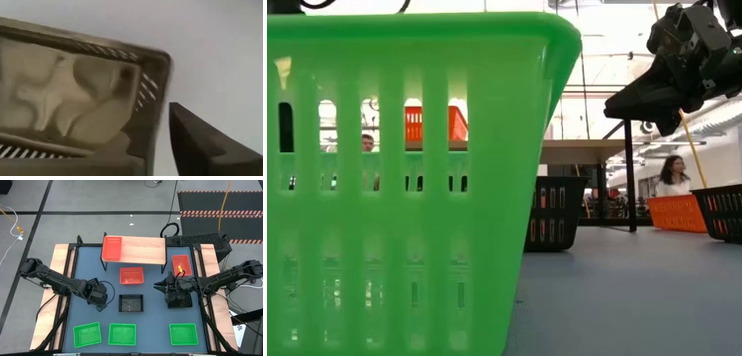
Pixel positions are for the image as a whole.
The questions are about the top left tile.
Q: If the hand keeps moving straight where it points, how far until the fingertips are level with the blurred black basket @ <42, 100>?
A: Around 5.0 cm to go.
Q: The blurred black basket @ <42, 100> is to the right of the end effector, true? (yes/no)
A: no
